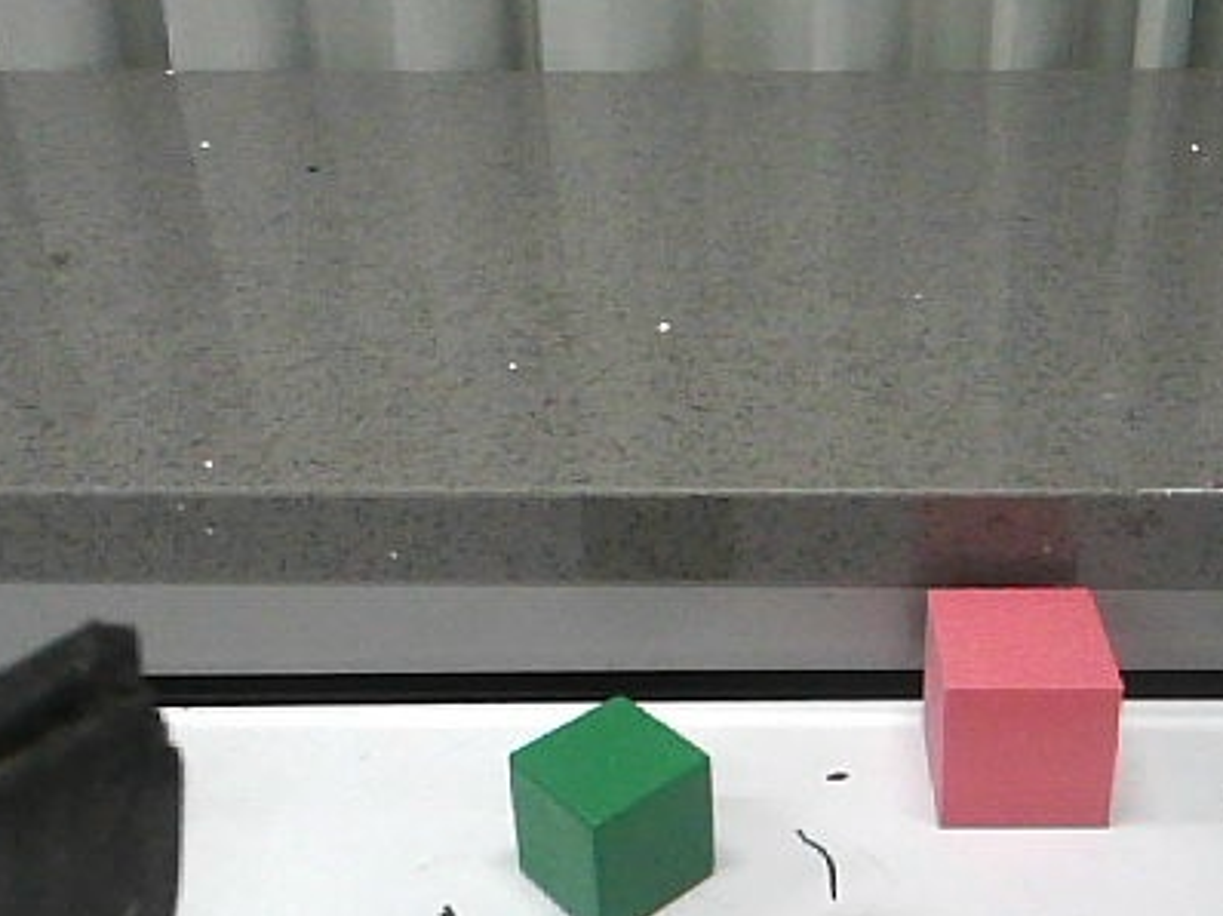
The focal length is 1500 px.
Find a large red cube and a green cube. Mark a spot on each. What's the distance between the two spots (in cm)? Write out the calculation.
Large red cube: at (1021, 677), depth ≈ 50.3 cm
Green cube: at (613, 791), depth ≈ 47.1 cm
Offset across the image ≈ 13.7 cm
Depth offset = 50.3 − 47.1 = 3.2 cm
Distance = √(offset across the image² + depth offset²) = √(13.7² + 3.2²) = 14.1 cm
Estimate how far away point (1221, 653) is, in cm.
58.1
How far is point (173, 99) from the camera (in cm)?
103.7
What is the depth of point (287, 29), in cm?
111.5
